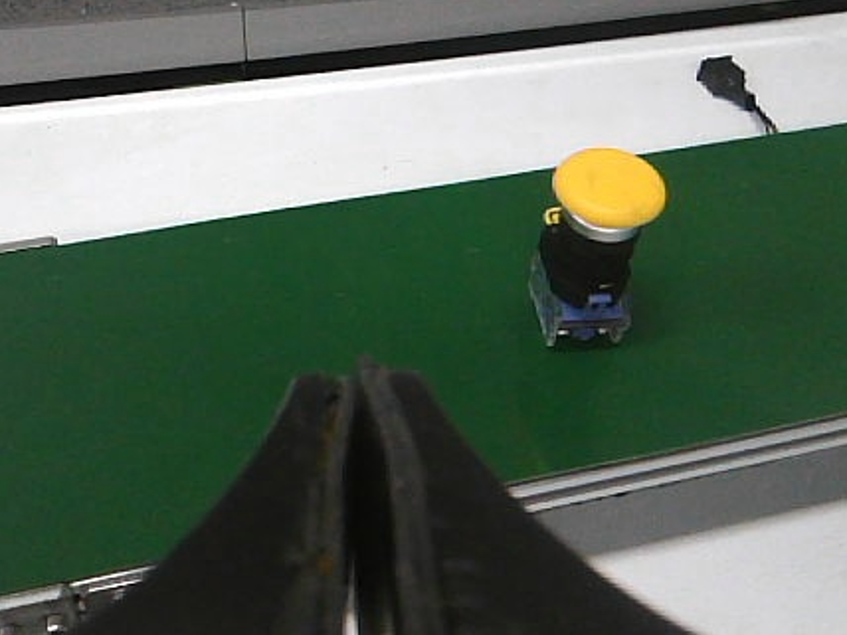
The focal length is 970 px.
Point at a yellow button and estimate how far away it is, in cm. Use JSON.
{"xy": [606, 184], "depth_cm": 32.4}
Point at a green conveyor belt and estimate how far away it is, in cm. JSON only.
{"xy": [60, 402], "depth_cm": 35.5}
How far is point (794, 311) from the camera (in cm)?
38.9
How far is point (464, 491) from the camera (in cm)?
8.4
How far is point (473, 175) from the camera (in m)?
0.545
